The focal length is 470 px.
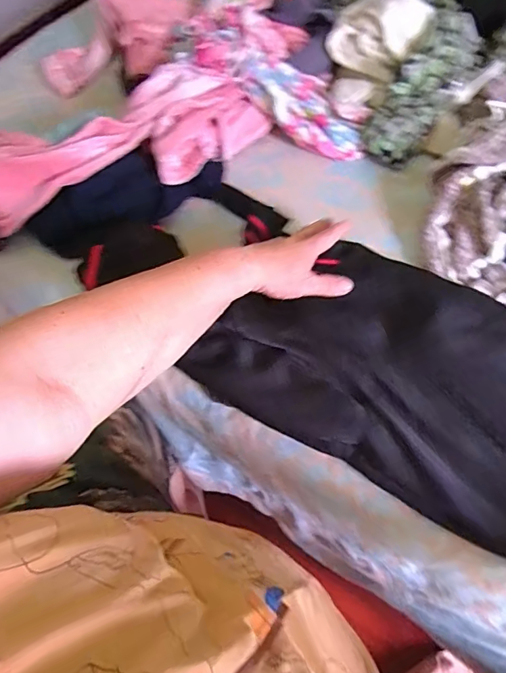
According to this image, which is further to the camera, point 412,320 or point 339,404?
point 412,320

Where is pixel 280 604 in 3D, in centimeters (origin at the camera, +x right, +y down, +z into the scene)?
(1.8, 16.9, 30.7)

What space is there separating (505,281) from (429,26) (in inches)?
16.35

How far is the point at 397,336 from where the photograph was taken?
526 mm

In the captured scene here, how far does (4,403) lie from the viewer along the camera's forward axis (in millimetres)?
312

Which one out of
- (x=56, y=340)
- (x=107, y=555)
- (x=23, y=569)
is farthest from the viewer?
(x=56, y=340)

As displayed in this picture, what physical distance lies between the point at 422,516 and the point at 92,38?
3.342ft

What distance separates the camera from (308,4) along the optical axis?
2.688 ft

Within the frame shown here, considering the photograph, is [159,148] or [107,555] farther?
[159,148]

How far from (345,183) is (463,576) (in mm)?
517

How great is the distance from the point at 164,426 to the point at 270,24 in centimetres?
68.7

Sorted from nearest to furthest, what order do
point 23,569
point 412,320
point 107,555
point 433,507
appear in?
point 23,569, point 107,555, point 433,507, point 412,320

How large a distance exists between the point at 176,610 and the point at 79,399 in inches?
6.91

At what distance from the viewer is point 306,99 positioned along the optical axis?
69.4 cm

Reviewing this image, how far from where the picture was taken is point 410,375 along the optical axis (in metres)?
0.511

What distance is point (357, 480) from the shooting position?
1.634 feet

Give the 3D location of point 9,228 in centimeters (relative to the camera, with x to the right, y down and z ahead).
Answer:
(-34.3, -15.5, 67.9)

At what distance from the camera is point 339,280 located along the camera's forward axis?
0.527m

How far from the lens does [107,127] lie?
0.646 metres

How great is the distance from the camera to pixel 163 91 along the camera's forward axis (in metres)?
0.658

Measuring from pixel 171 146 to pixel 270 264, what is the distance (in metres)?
0.268

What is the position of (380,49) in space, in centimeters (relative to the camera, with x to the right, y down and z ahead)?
(20.2, -45.5, 72.0)

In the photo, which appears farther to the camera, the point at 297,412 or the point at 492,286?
the point at 492,286
